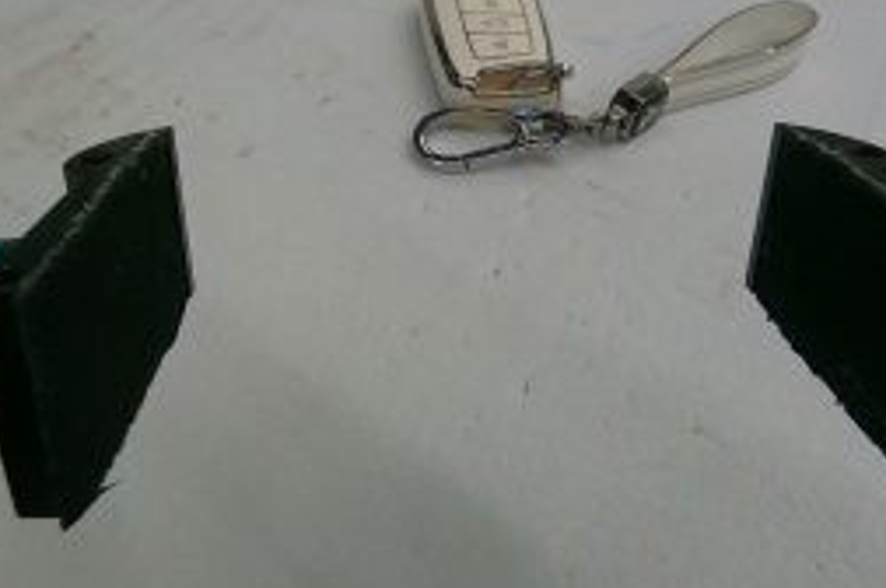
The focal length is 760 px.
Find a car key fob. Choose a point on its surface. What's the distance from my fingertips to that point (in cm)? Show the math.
Where the fingertips would meet: pixel (469, 257), depth ≈ 11.2 cm
Car key fob: pixel (495, 68), depth ≈ 22.5 cm
Ahead = object depth - fingertip depth = 22.5 - 11.2 = 11.3 cm
Right of the fingertips ≈ 1.7 cm
Down from the fingertips ≈ -4.9 cm
Total distance = sqrt(ahead^2 + right^2 + down^2) = sqrt(11.3^2 + 1.7^2 + (-4.9)^2) = 12.4 cm
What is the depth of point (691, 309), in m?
0.187
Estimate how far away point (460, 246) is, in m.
0.198
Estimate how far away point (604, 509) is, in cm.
15.3
